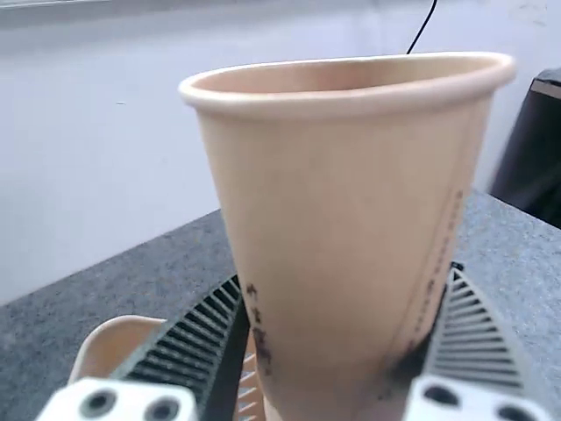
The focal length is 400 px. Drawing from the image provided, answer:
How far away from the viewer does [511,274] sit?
1.426 ft

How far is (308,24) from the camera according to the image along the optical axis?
1.719ft

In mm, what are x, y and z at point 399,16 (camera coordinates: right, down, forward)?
(190, -285, 604)

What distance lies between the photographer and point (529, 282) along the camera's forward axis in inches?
16.81

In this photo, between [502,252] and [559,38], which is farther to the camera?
[559,38]

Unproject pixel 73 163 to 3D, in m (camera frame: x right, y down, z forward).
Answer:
(-0.225, -0.047, 0.451)

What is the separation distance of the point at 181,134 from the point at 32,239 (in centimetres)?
21.3

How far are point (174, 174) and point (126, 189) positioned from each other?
0.064 metres

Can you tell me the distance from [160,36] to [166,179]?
178 mm

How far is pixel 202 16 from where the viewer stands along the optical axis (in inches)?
17.44

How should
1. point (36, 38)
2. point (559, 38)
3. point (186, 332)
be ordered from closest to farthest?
point (186, 332) → point (36, 38) → point (559, 38)

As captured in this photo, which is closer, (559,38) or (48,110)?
(48,110)

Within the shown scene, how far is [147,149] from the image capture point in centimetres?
49.0

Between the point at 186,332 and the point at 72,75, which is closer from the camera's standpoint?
the point at 186,332

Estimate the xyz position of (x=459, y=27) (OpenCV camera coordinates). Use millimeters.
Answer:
(322, -307, 691)

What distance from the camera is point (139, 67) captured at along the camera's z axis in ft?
1.428

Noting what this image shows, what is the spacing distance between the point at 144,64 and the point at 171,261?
237 millimetres

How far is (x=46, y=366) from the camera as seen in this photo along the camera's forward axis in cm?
38.6

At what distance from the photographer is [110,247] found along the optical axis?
53.8 cm

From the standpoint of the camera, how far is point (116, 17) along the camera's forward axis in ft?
1.306

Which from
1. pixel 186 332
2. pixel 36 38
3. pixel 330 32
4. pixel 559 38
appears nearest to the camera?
pixel 186 332

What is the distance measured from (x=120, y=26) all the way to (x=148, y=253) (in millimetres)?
265

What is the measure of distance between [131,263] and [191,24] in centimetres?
29.0
